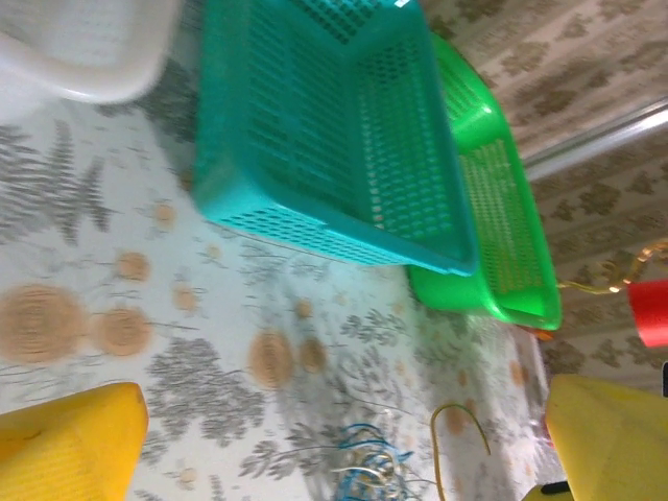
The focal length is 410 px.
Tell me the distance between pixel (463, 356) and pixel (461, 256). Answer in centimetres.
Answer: Roughly 20.6 cm in a straight line.
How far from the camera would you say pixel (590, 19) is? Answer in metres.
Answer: Depth: 0.556 m.
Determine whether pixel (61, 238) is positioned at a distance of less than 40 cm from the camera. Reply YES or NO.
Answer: YES.
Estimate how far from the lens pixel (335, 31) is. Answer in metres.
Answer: Somewhere near 0.482 m.
